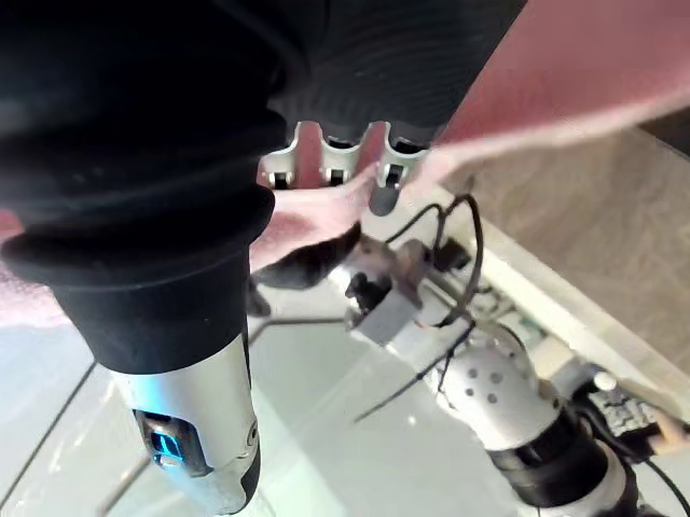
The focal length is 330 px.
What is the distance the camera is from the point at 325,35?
54 mm

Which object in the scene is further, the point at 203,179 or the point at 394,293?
the point at 394,293

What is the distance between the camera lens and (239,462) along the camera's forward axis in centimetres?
10.1

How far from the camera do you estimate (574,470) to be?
0.836ft

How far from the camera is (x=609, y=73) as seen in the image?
0.16 metres

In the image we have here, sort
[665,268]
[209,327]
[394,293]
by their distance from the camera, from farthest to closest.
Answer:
[665,268] > [394,293] > [209,327]

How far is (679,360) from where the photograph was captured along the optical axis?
307mm

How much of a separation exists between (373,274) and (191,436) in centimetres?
17.3

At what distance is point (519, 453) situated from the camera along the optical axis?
0.26 metres

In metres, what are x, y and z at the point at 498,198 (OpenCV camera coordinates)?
(0.198, -0.087, 0.398)

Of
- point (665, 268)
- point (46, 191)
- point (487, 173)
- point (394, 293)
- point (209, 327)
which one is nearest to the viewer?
point (46, 191)

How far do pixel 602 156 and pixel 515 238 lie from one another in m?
0.12

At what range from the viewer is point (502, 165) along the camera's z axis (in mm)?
395

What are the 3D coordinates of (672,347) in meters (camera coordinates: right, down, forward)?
(0.326, 0.075, 0.311)

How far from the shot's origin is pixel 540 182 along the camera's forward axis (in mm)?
375

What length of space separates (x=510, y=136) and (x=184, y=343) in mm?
178

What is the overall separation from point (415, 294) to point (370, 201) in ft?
0.31

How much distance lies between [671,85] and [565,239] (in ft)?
0.76

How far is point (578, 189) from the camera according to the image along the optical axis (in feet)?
1.17

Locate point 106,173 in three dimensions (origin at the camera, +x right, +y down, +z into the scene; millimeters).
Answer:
(-29, -12, 41)

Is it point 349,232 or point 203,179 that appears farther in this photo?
point 349,232

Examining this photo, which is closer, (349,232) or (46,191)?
(46,191)

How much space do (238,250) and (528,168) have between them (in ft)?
1.37
